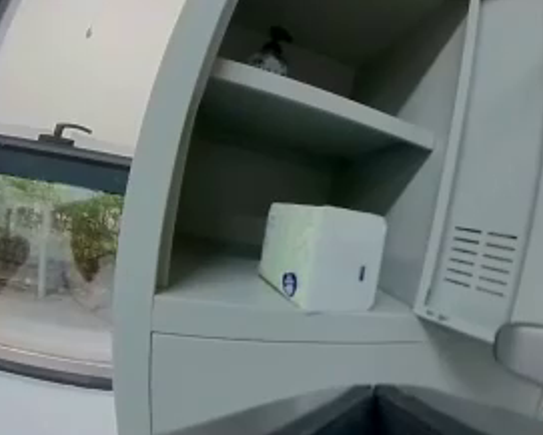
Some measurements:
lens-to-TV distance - not visible
the white pack z-depth - 9.7 in
